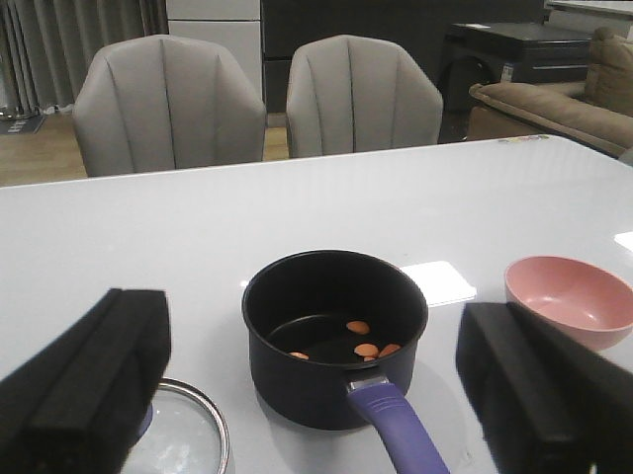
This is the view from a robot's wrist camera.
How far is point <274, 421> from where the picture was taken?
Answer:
42.6 cm
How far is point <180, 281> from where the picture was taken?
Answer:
60.3 cm
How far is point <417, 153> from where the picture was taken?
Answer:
101.4 cm
